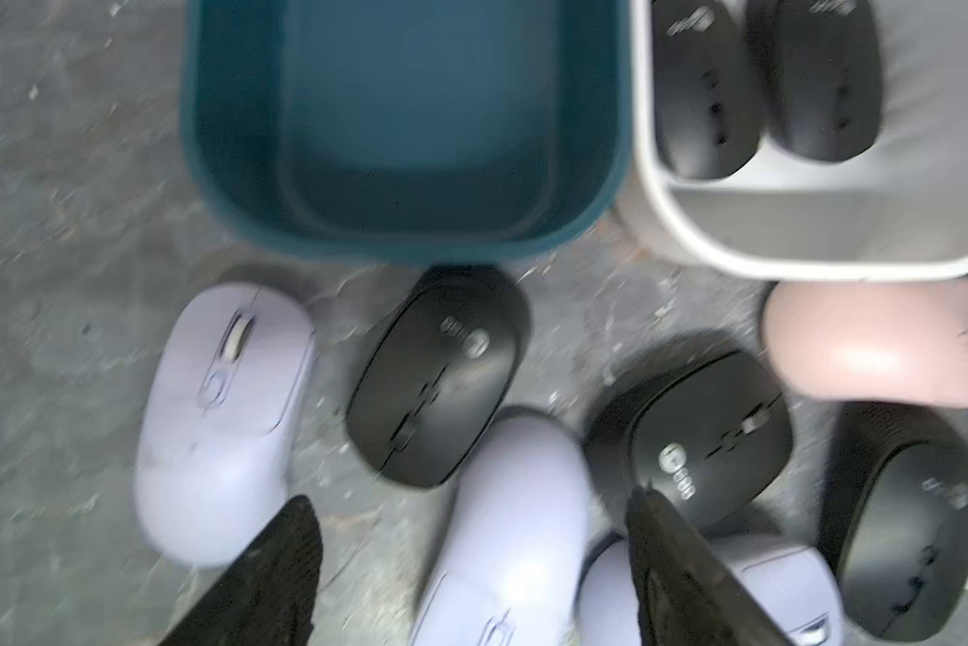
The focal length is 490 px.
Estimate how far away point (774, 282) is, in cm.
25.0
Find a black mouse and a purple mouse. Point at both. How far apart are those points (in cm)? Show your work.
Black mouse: at (434, 377), depth ~ 20.4 cm
Purple mouse: at (497, 594), depth ~ 19.2 cm
Gap in the image plane ~ 8.1 cm
Depth gap = 20.4 - 19.2 = 1.2 cm
Total distance = sqrt(gap in the image plane**2 + depth gap**2) = sqrt(8.1**2 + 1.2**2) = 8.2 cm
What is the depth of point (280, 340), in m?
0.206
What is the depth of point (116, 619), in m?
0.210
